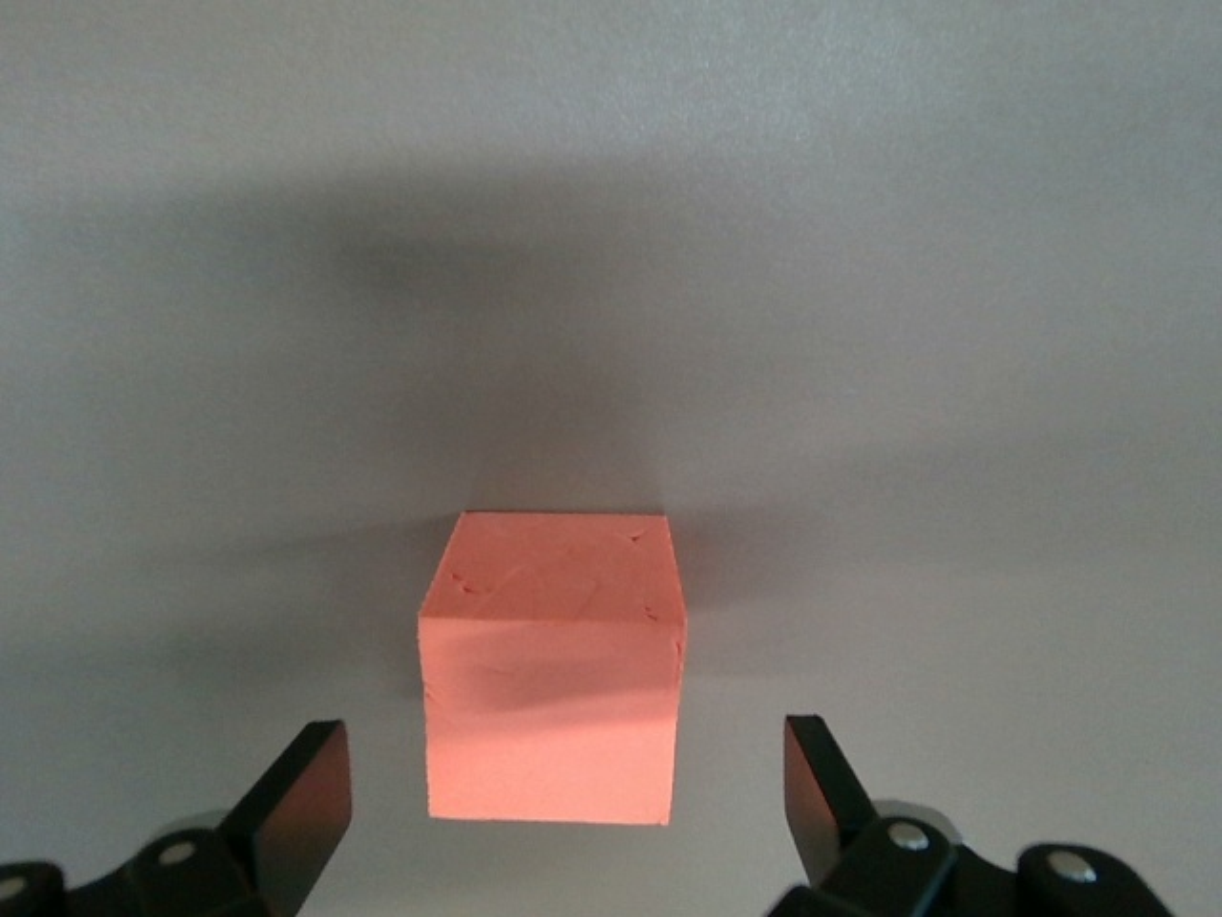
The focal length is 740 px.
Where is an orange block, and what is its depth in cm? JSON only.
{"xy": [554, 616], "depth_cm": 17.4}
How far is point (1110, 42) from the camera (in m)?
0.179
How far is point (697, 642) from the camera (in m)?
0.244
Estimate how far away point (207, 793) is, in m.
0.265
